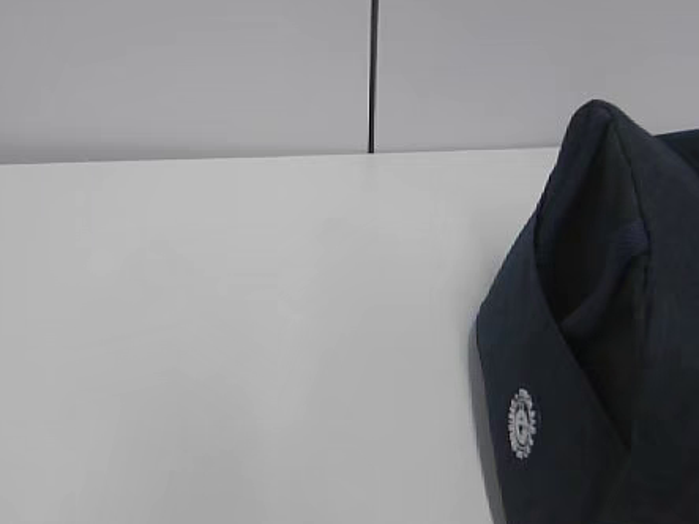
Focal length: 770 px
[request] what is distance of the spot at (512, 523) to the camera
A: 0.384 m
B: 1.800 m
C: 0.831 m
[reply] A
[request] what is distance of the spot at (11, 65) to the camera
A: 1.609 m
B: 0.388 m
C: 1.001 m
D: 0.623 m
[reply] D
[request] what is distance of the spot at (209, 155) to the camera
A: 0.359 m
B: 0.687 m
[reply] B
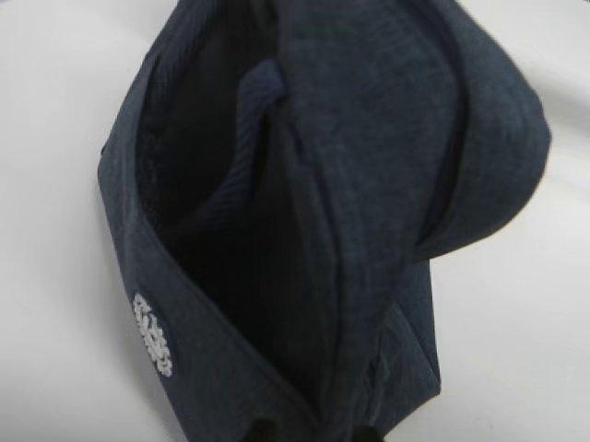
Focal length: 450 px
[request] what is distance of the spot at (538, 69) to the camera
A: 0.209 m
B: 0.451 m
[reply] B
[request] what is distance of the spot at (7, 142) to the camera
A: 0.318 m
B: 0.198 m
[reply] A
[request] what is distance of the spot at (100, 244) to the camera
A: 0.592 m
B: 0.280 m
[reply] B
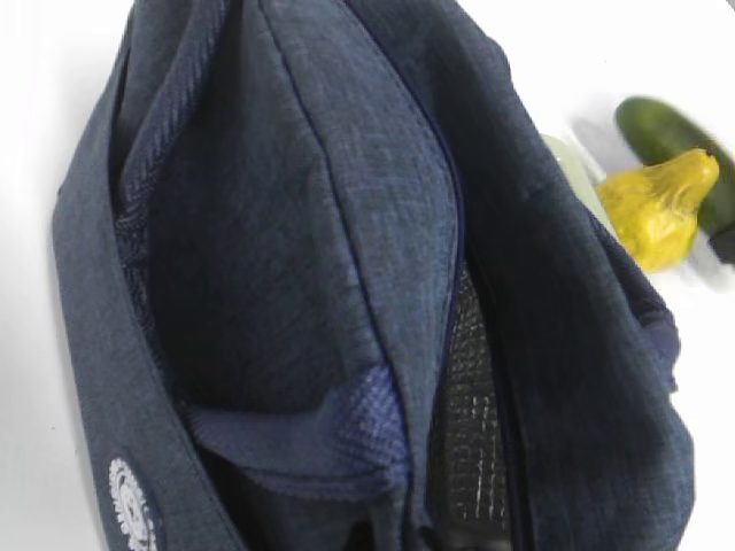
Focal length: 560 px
[request] what is distance of the spot at (76, 24) to the camera
A: 1.096 m
B: 0.613 m
C: 0.192 m
D: 0.343 m
[reply] D
[request] what is distance of the spot at (709, 286) to the camera
A: 0.447 m
B: 0.273 m
[reply] A
[request] what is distance of the spot at (539, 43) to the camera
A: 0.500 m
B: 0.903 m
[reply] A
